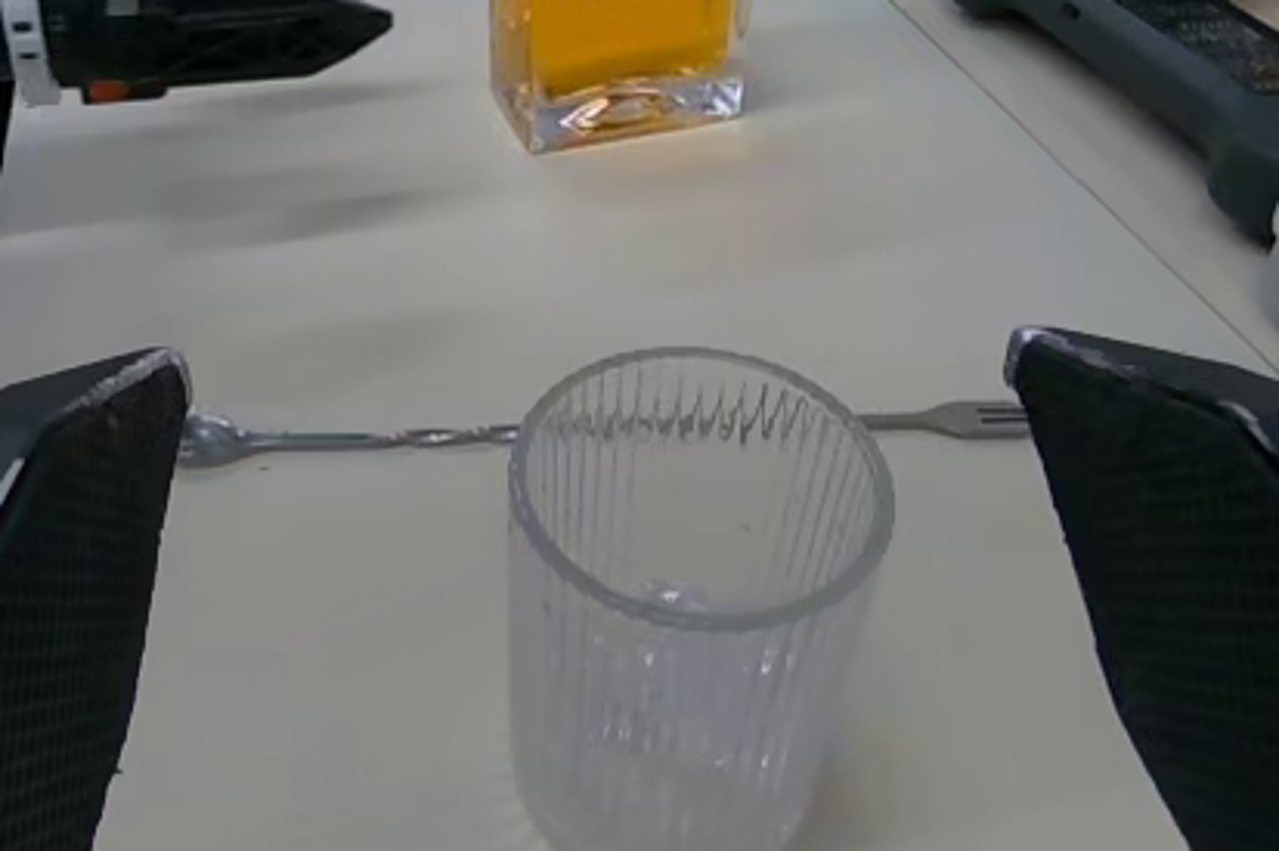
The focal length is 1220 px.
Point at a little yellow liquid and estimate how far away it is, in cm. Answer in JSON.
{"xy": [620, 13], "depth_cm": 43.8}
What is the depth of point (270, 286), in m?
0.400
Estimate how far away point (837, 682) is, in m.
0.216
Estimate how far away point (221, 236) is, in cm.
42.0
